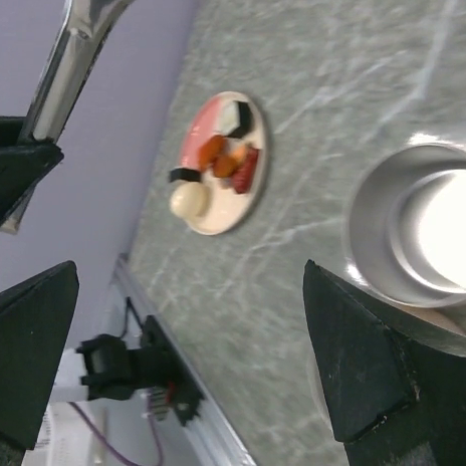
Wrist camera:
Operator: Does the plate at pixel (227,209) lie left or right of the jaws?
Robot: Right
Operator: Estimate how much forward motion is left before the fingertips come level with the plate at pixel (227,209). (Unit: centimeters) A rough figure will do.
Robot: Approximately 29 centimeters
